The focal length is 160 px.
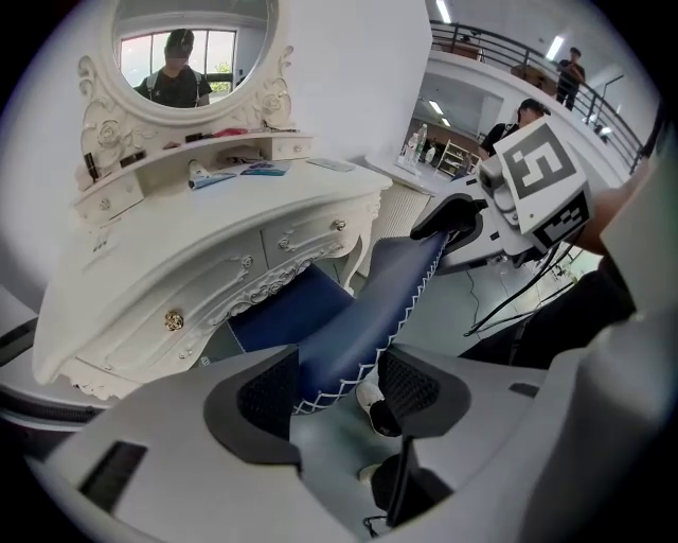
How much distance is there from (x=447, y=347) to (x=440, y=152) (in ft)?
24.484

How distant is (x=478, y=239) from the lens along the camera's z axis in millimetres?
128

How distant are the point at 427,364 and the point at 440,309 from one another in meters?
1.452

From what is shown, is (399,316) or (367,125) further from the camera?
(367,125)

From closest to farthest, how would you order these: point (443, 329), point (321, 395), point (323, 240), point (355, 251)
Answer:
point (321, 395)
point (323, 240)
point (355, 251)
point (443, 329)

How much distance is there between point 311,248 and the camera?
415mm

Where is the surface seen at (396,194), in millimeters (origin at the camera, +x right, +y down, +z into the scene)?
(289, -372, 717)

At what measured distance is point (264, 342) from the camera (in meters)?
0.424

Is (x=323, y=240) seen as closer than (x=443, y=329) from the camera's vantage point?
Yes

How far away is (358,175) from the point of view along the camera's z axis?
465mm

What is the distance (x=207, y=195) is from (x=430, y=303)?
1.498 m

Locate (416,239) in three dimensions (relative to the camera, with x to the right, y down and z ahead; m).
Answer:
(0.111, -0.044, 0.210)

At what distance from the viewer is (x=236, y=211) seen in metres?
0.222

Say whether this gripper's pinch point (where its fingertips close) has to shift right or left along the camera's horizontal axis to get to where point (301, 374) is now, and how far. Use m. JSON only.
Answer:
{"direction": "left", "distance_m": 0.030}

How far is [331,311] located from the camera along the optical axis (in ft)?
1.730

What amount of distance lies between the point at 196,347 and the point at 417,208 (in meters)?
0.982

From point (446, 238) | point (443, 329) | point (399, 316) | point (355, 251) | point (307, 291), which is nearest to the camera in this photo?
point (399, 316)

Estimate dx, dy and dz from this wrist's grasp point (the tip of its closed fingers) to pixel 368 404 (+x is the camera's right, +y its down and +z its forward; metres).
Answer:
(0.133, 0.577, 0.503)

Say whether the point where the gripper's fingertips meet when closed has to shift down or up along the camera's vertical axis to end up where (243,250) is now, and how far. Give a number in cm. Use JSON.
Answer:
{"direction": "up", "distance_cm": 8.8}

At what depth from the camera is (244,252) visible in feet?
0.853

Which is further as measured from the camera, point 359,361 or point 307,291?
point 307,291

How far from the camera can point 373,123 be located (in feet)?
2.735

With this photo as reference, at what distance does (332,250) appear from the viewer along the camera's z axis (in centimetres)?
49.4

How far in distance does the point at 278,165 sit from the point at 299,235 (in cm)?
24.1

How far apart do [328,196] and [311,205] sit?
0.049 meters

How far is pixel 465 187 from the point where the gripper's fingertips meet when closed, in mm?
208

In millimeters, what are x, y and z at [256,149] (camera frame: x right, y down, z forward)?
(-265, -398, 416)
